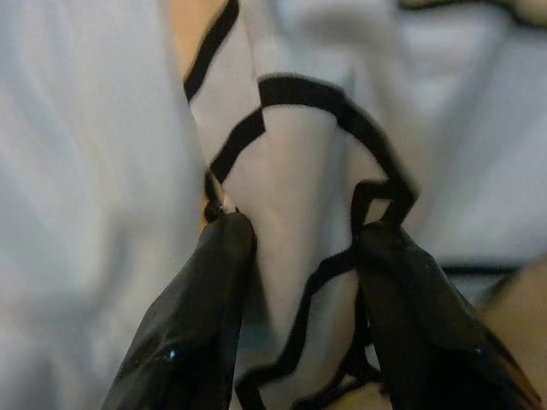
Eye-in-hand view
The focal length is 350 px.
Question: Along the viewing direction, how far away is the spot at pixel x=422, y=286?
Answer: about 6.8 cm

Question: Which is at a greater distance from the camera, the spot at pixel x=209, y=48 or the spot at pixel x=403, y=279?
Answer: the spot at pixel x=209, y=48

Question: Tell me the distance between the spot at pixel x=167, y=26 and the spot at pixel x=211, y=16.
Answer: about 2.2 cm

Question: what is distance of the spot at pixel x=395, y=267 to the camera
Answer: about 7.5 cm

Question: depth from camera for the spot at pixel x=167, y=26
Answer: about 10.4 cm

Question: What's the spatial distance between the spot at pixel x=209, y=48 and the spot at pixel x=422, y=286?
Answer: about 7.9 cm

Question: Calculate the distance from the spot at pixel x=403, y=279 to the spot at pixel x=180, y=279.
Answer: about 4.5 cm

